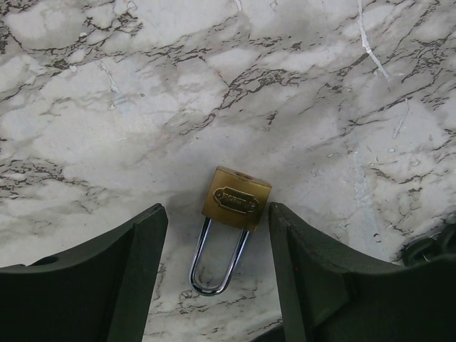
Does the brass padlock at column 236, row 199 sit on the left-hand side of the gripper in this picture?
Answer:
No
